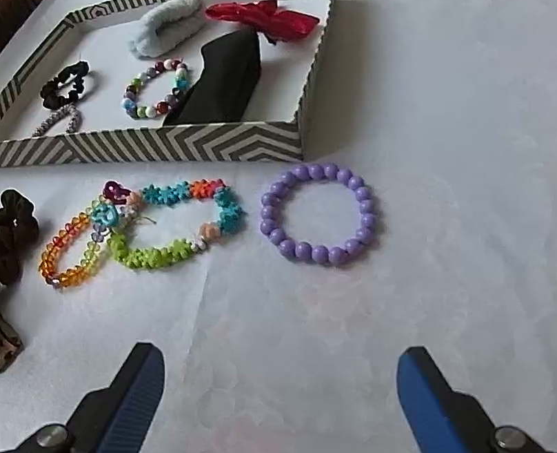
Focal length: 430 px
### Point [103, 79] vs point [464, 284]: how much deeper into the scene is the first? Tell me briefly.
Close to 17.2 centimeters.

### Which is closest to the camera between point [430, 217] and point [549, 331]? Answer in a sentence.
Point [549, 331] is nearer.

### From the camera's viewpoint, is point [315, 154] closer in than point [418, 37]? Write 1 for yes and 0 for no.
1

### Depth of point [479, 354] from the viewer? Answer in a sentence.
Its depth is about 18.3 centimeters.

